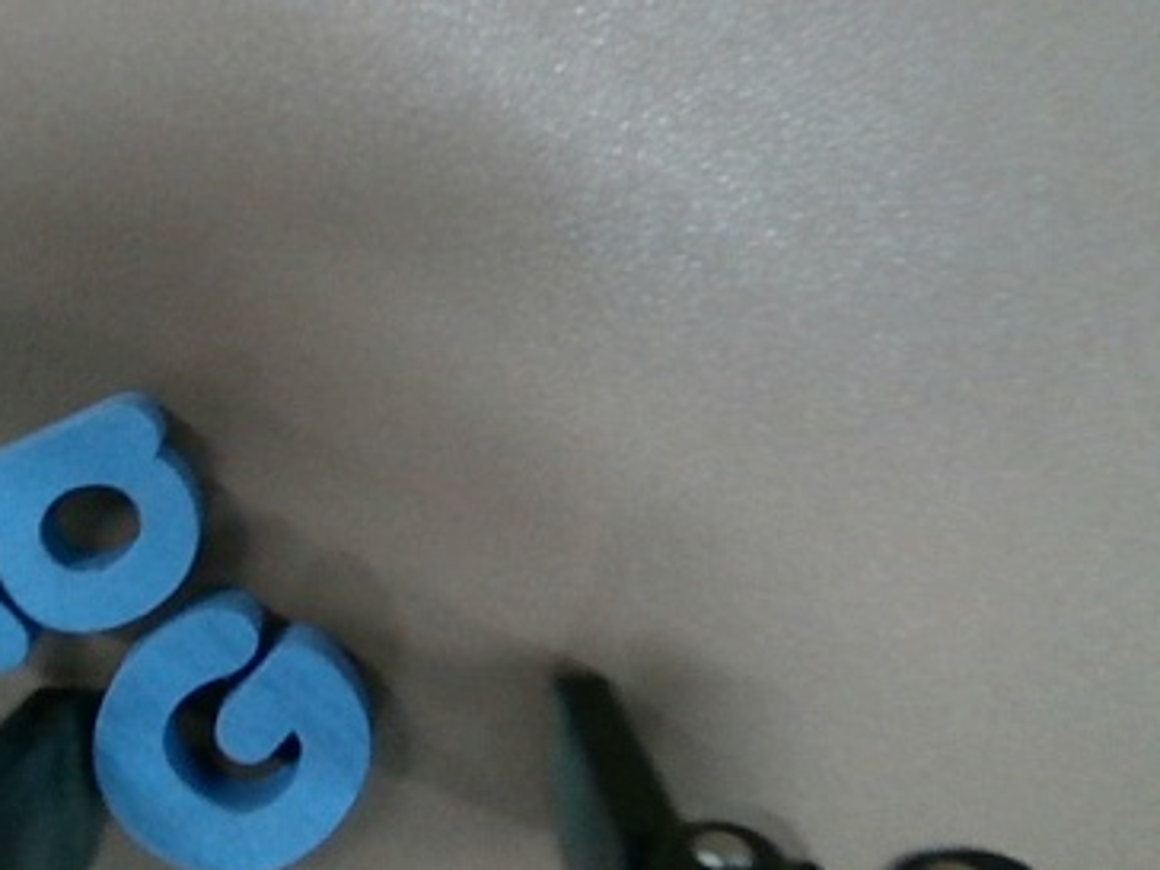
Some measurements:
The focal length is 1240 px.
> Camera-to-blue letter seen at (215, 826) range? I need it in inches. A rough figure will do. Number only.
5
